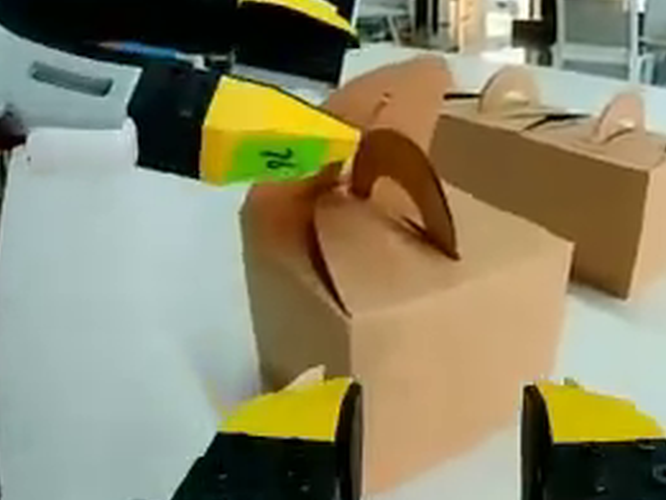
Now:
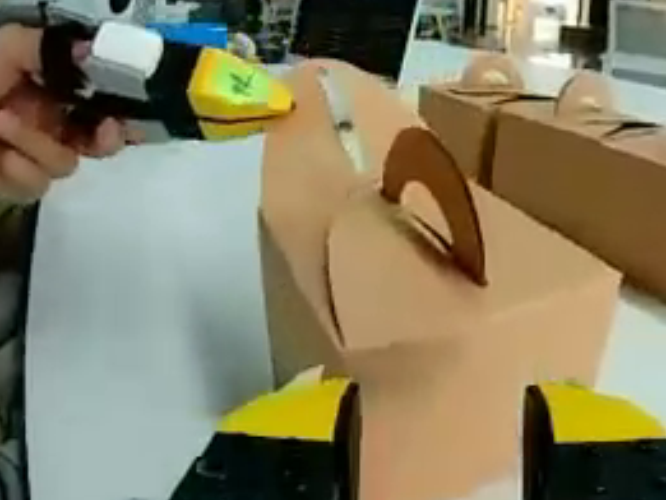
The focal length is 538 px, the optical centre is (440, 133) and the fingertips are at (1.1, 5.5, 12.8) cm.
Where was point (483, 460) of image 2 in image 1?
[449, 433]
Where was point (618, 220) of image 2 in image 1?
[545, 207]
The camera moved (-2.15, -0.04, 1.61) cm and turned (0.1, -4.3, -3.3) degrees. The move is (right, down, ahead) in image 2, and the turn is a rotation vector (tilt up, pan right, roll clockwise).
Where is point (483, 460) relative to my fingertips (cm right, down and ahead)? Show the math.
Match in image 1: (449, 433)
Lens distortion: too large to triangulate
Depth ≈ 15.7 cm
Right of the camera ≈ 1.4 cm
Down from the camera ≈ 11.0 cm
From the fingertips = (right, down, depth) - fingertips = (1.4, 11.0, 15.7) - (1.1, 5.5, 12.8) = (0.3, 5.5, 2.9) cm
Between the fingers? no
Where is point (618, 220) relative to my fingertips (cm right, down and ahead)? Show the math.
Match in image 1: (545, 207)
Lens distortion: too large to triangulate
Depth ≈ 32.5 cm
Right of the camera ≈ 11.3 cm
Down from the camera ≈ 5.5 cm
From the fingertips = (right, down, depth) - fingertips = (11.3, 5.5, 32.5) - (1.1, 5.5, 12.8) = (10.2, 0.0, 19.7) cm
Between the fingers? no
